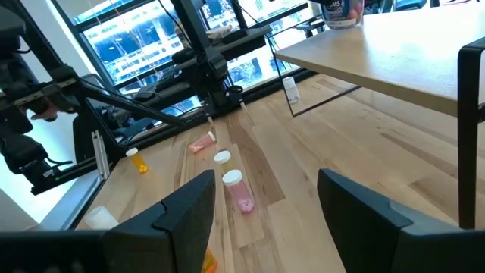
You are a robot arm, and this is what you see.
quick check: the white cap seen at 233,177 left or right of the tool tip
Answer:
Left.
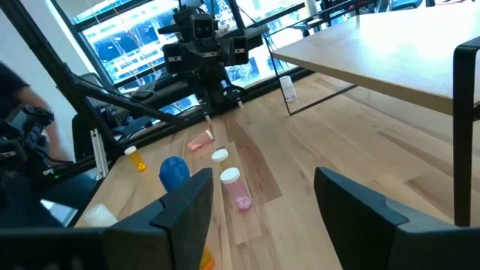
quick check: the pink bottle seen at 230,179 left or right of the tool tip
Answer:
Left.
